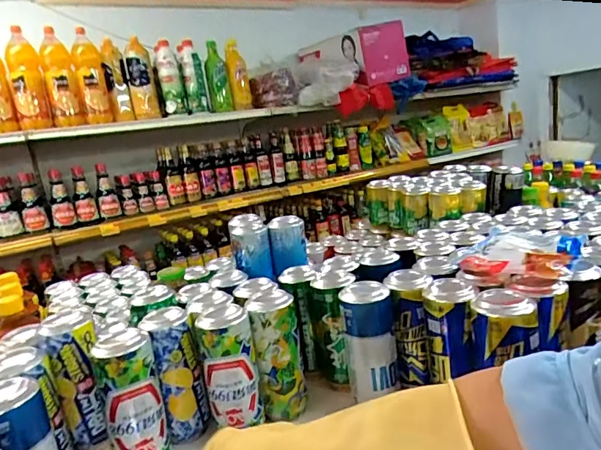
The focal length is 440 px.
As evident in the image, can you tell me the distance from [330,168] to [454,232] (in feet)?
4.688

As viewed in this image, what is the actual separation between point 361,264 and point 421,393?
1.007 ft

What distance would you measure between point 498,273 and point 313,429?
0.282 meters

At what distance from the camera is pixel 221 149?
6.269 feet

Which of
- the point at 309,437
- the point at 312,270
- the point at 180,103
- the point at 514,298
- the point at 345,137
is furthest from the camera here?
the point at 345,137

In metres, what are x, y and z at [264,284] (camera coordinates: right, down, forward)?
(-0.050, 0.084, 0.617)

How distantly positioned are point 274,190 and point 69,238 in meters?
0.841

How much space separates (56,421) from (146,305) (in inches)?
6.39

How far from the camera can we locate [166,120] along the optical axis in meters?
1.785

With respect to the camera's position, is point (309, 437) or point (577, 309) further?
point (577, 309)

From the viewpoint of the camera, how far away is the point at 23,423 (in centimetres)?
40.5

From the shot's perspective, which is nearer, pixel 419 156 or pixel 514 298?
pixel 514 298

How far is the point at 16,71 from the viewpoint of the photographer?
1.451 m

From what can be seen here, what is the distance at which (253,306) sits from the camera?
0.545 m

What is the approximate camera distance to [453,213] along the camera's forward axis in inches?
35.54

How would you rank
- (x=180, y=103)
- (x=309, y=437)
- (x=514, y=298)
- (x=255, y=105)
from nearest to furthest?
(x=309, y=437)
(x=514, y=298)
(x=180, y=103)
(x=255, y=105)

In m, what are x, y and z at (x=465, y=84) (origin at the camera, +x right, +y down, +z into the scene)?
(0.884, -0.755, 2.359)

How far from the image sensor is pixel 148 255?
178.9 centimetres

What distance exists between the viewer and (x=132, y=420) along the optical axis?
48.6cm

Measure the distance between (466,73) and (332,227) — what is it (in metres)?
1.046

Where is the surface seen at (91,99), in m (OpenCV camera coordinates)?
(-0.756, -0.454, 1.577)

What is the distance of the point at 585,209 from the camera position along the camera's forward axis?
0.762m

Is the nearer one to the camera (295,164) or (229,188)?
(229,188)
